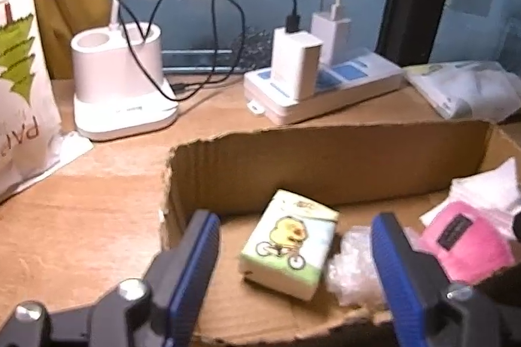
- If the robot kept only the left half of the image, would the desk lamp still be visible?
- yes
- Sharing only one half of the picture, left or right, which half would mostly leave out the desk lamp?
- right
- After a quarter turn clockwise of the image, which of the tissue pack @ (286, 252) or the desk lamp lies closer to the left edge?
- the tissue pack
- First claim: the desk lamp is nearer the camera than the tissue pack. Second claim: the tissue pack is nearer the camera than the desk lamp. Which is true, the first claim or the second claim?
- the second claim
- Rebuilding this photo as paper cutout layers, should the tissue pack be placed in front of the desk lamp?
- yes
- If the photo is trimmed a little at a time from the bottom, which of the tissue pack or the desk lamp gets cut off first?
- the tissue pack
